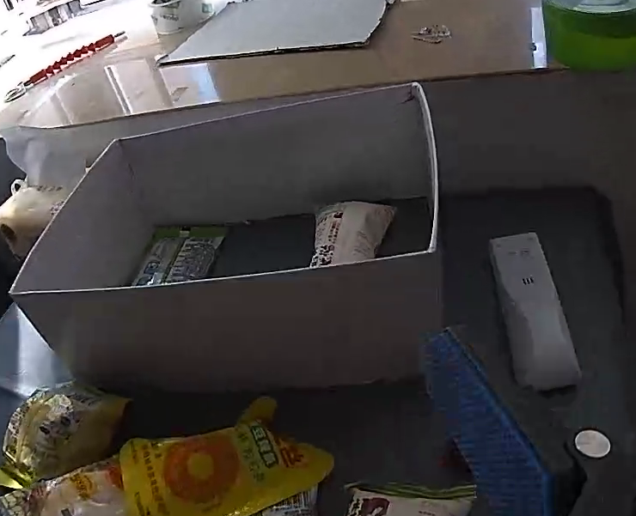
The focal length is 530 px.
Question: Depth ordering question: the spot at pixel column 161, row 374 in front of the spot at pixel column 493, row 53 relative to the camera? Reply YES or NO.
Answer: YES

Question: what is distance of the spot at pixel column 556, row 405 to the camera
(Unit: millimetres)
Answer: It's about 321 mm away.

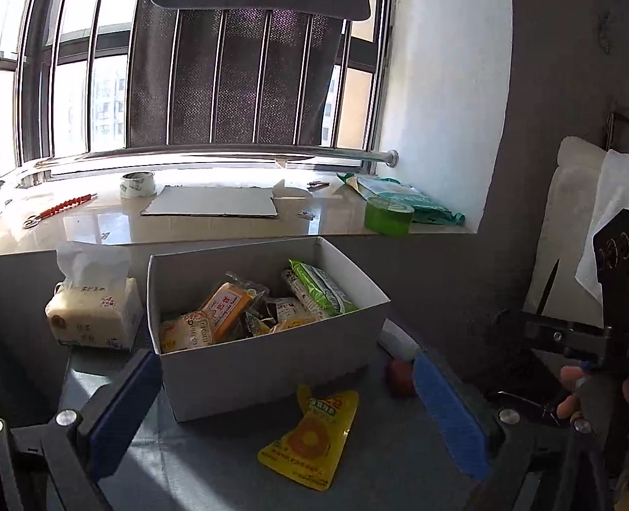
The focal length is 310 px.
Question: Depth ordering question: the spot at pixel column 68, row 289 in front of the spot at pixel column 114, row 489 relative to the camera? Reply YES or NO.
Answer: NO

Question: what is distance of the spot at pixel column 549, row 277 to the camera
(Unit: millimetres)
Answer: It's about 627 mm away.

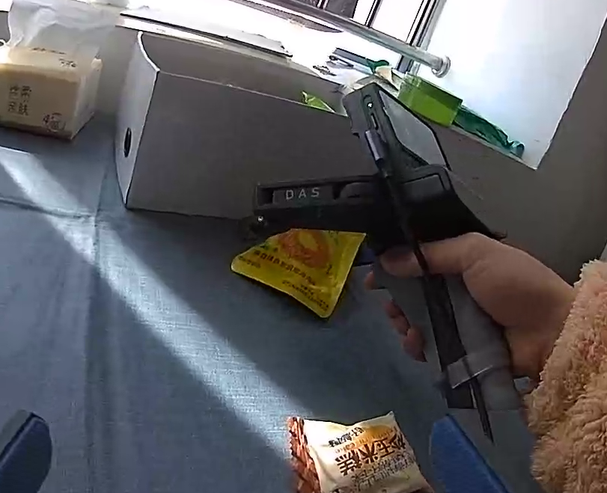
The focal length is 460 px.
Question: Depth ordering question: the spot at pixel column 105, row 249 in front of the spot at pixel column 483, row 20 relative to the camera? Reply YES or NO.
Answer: YES

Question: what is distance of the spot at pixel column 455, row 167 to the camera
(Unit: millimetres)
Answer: It's about 762 mm away.

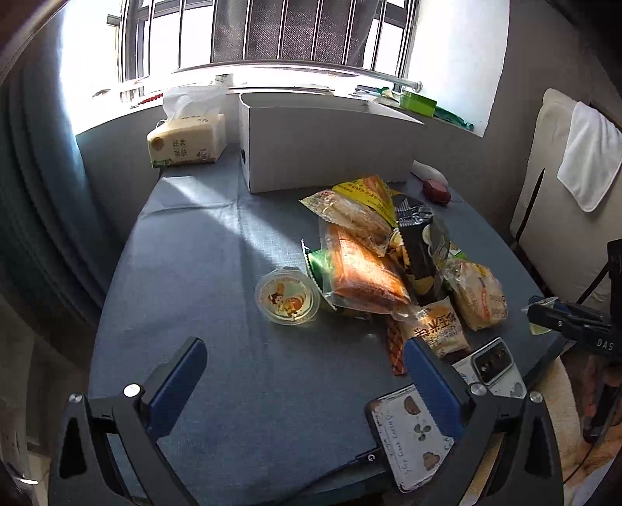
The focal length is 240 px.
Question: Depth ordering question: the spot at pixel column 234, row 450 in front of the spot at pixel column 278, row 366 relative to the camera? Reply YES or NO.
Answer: YES

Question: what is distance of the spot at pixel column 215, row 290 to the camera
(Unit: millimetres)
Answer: It's about 198 mm away.

